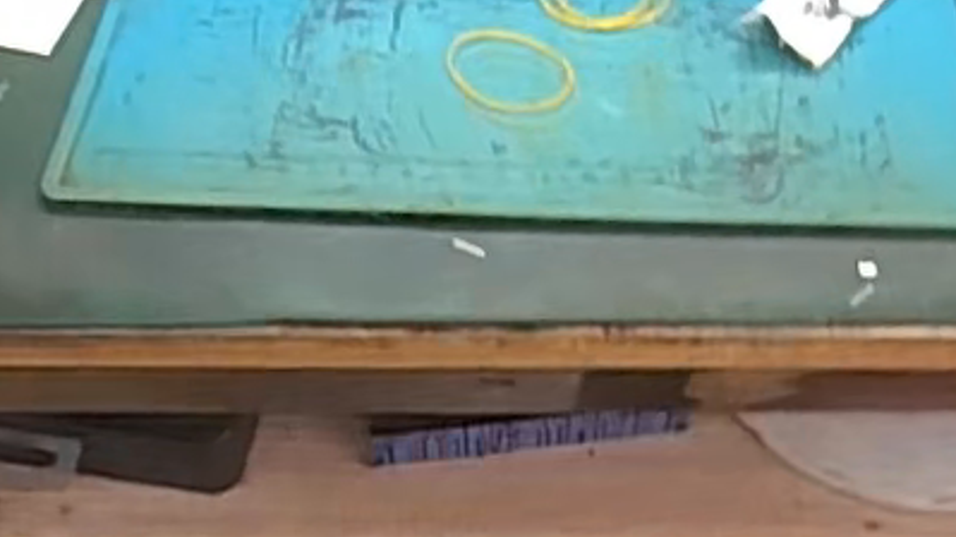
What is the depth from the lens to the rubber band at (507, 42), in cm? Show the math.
Opposite edges: (442, 63), (578, 82)
Real span across the line of sight ~ 4.7 cm
Span in pixels = sqrt((578 - 442)**2 + (82 - 63)**2) = 137 px
Focal length ~ 1330 px
Depth = focal length * real span / span in pixels = 1330 * 4.7 / 137 = 45.6 cm
